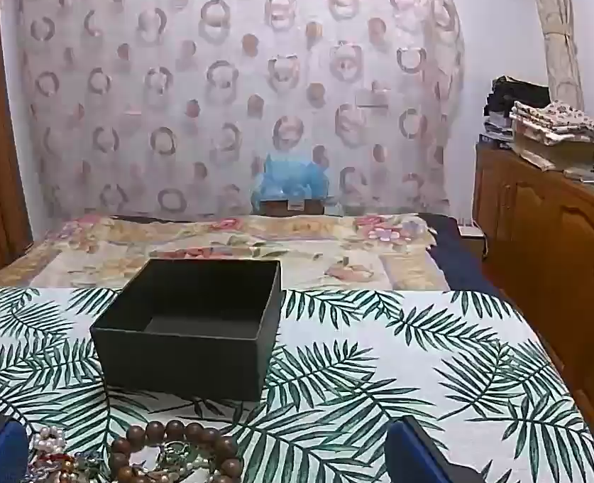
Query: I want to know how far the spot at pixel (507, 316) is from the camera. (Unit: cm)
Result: approximately 41.3 centimeters
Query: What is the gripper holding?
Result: Nothing.
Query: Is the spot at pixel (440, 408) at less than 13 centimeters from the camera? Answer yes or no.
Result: no
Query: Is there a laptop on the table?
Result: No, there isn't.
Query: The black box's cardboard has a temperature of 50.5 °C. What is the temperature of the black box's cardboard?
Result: The black box's cardboard is at 50.5 °C.
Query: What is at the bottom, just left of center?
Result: It is a string of round brown beads.
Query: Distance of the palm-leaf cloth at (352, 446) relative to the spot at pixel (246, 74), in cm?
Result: approximately 206.2 centimeters
